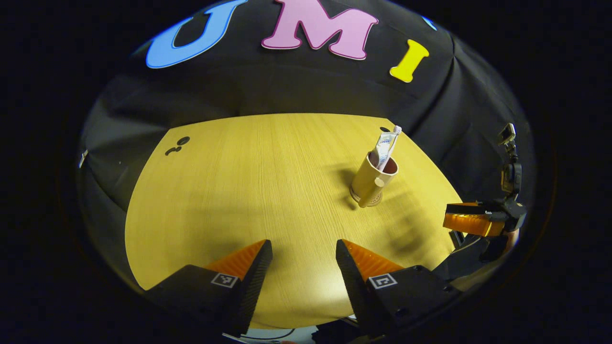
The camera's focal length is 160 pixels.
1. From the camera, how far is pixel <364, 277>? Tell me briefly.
Along the camera's viewing axis, pixel <364, 277> is 0.073 m out.
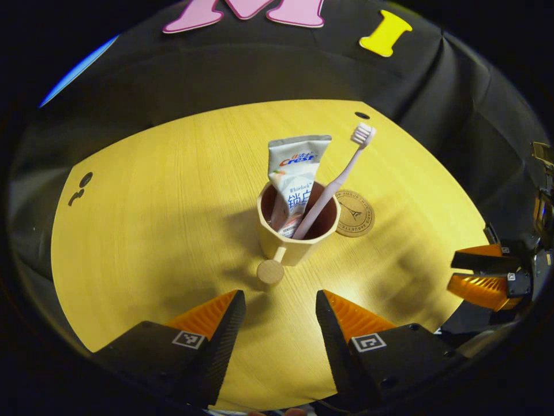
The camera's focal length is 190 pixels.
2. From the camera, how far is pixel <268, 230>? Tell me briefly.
Along the camera's viewing axis, pixel <268, 230> is 0.152 m out.
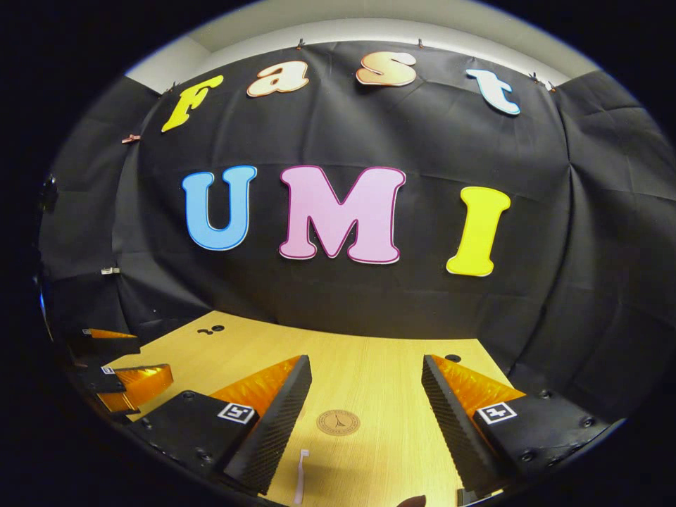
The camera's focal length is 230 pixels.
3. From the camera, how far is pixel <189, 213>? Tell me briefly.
Along the camera's viewing axis, pixel <189, 213> is 0.667 m out.
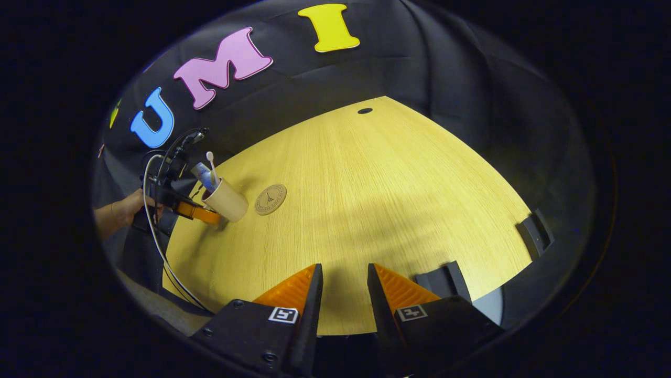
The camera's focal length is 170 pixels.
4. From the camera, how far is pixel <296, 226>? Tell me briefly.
Along the camera's viewing axis, pixel <296, 226> is 0.269 m out.
